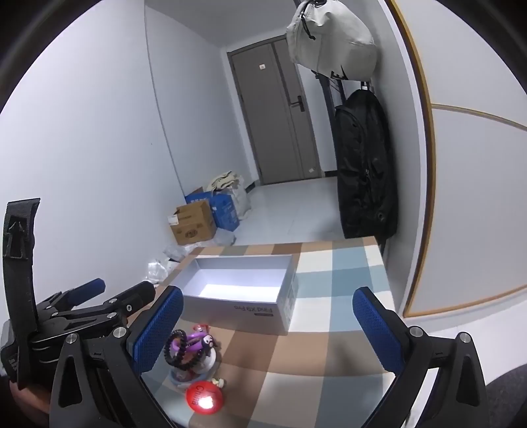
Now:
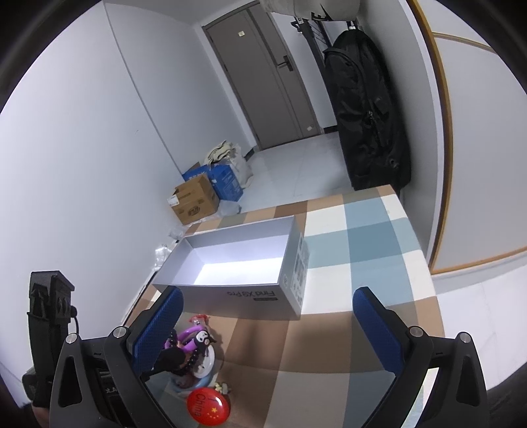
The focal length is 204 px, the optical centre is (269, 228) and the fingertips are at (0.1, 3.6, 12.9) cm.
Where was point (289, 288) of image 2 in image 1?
[283, 309]
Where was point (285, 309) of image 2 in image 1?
[277, 325]
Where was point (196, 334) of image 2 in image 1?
[202, 338]
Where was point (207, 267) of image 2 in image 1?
[209, 285]
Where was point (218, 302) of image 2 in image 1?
[221, 314]
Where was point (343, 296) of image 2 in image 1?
[323, 321]
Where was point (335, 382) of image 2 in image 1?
[312, 384]
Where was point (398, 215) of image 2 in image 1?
[376, 262]
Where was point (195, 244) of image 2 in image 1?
[202, 265]
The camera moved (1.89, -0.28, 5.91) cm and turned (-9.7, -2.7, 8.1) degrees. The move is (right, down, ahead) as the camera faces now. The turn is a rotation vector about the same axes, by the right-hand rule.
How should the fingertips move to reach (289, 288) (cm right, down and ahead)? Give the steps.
Match in image 1: (283, 309)
Lens distortion: too large to triangulate
Estimated depth ≈ 17.3 cm
Right of the camera ≈ 1.8 cm
Down from the camera ≈ 5.2 cm
From the fingertips = (right, down, depth) - fingertips = (1.8, 5.2, 17.3) - (0.1, 3.6, 12.9) = (1.7, 1.6, 4.4) cm
Between the fingers? no
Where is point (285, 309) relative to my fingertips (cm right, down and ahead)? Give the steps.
Match in image 1: (277, 325)
Lens distortion: too large to triangulate
Estimated depth ≈ 17.7 cm
Right of the camera ≈ 1.5 cm
Down from the camera ≈ 7.5 cm
From the fingertips = (right, down, depth) - fingertips = (1.5, 7.5, 17.7) - (0.1, 3.6, 12.9) = (1.4, 3.9, 4.8) cm
Between the fingers? no
